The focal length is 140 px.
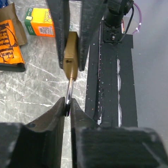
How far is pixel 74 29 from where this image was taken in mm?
545

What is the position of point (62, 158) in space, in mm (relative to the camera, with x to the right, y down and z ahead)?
(-57, 202, 363)

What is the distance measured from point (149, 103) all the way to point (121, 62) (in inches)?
6.49

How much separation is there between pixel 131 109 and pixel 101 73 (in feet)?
0.489

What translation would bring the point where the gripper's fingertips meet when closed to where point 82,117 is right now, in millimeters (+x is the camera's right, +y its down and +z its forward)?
(16, 3, -57)

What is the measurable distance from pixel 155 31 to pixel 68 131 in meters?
0.505

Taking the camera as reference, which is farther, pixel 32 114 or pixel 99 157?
pixel 32 114

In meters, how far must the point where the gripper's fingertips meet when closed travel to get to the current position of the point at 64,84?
0.304

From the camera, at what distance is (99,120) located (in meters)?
0.409

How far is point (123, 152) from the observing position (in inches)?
1.23

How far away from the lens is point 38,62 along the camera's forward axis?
1.557 ft

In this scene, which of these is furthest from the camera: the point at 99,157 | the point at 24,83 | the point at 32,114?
the point at 24,83

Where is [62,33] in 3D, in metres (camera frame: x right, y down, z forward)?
(-0.018, -0.042, 0.111)

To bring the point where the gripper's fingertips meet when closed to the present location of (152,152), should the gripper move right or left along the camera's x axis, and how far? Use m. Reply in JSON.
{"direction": "right", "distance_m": 0.033}

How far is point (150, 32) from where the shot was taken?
0.559 metres

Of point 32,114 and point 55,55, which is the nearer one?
point 32,114

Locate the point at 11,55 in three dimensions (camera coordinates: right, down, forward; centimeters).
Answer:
(-22.5, -8.9, 40.9)

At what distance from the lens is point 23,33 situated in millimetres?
471

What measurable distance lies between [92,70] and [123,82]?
0.108 metres

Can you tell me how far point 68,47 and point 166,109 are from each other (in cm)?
43.1

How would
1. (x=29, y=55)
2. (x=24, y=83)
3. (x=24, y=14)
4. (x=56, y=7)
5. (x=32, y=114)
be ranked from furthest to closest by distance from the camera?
(x=24, y=14) > (x=29, y=55) > (x=24, y=83) > (x=32, y=114) > (x=56, y=7)

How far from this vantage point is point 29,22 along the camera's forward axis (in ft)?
1.514

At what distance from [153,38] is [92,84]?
310 mm

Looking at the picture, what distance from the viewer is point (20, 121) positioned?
39.0cm

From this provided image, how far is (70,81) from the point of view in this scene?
0.447 feet

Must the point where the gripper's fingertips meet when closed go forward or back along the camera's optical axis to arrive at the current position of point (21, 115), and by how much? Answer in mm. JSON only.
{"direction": "forward", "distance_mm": 249}
